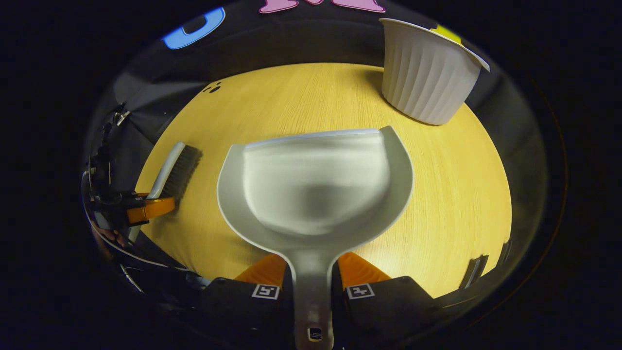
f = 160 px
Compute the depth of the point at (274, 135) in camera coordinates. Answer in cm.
27.2
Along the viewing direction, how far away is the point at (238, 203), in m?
0.153
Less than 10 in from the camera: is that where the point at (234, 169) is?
Yes
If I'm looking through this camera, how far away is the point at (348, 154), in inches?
6.8
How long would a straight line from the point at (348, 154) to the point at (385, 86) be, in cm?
23.7
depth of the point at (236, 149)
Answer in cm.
17.4
